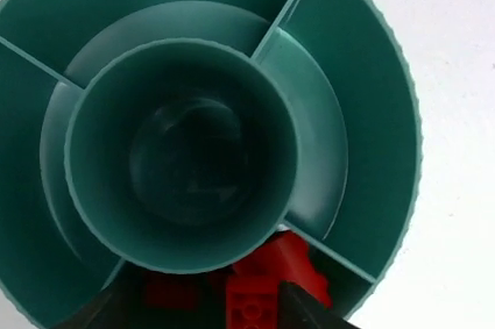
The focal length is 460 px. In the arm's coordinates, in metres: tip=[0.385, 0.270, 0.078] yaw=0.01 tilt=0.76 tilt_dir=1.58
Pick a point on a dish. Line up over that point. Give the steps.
Dish: at (5, 163)
Spot straight below the gripper: (204, 248)
Gap right in the image ~ -0.075 m
Gap up in the image ~ 0.043 m
Image right, in the arm's axes = (cos(yaw), sin(yaw)) = (cos(0.01), sin(0.01)) = (1.000, 0.010)
Image up, in the arm's axes = (-sin(yaw), cos(yaw)) = (-0.010, 1.000)
Move = gap right * image right + gap up * image up = -0.075 * (1.000, 0.010) + 0.043 * (-0.010, 1.000) = (-0.075, 0.042) m
Target = tip + move = (0.385, 0.270) + (-0.075, 0.042) = (0.310, 0.312) m
Length of the move = sqrt((-0.075)**2 + 0.042**2) = 0.086 m
Lined up to begin with (within 0.02 m)? 0.086 >= 0.02, so no
